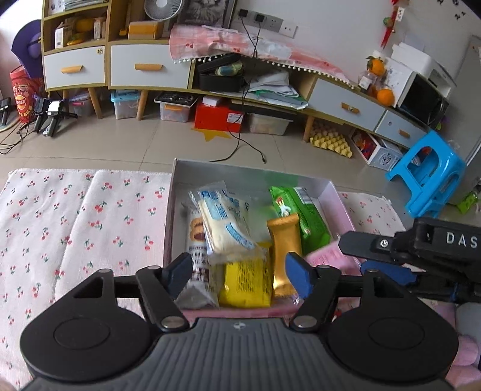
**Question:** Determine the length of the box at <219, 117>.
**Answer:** around 22.0 centimetres

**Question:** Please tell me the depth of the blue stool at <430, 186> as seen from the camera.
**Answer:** Its depth is about 87.5 centimetres.

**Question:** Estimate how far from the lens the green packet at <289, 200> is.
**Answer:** Its depth is about 28.9 centimetres.

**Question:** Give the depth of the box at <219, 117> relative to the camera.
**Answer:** 96.3 centimetres.

